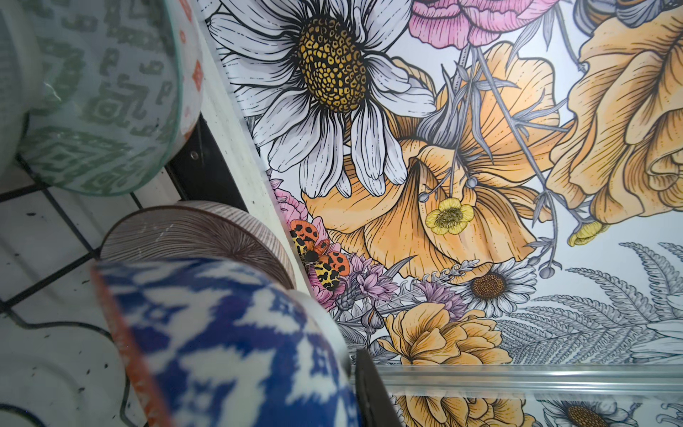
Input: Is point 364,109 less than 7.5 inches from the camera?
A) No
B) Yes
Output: A)
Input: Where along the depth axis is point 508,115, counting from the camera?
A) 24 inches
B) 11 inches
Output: B)
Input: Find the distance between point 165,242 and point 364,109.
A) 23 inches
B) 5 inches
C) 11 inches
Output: C)
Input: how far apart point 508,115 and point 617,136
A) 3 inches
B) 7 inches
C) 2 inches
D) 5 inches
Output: D)
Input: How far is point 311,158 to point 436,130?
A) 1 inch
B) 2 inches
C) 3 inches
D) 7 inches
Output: D)
